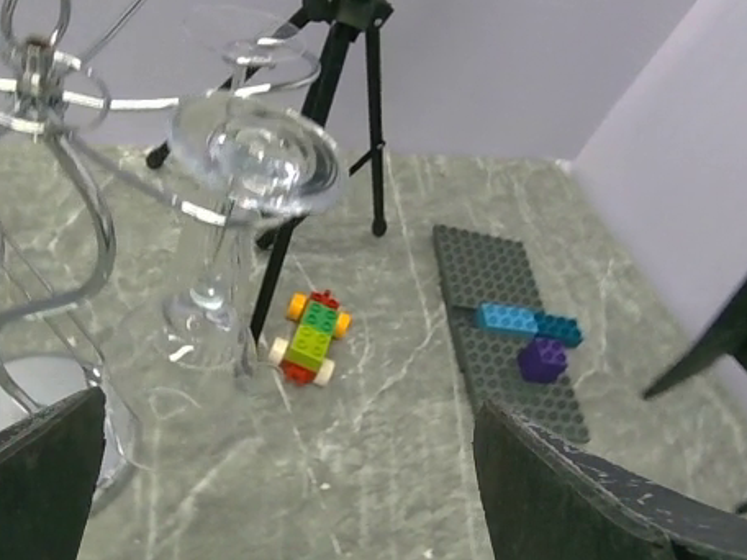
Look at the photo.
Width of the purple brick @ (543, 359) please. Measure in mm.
48 millimeters.
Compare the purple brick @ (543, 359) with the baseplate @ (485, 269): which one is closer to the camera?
The purple brick.
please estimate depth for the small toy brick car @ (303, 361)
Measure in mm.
589 millimeters.
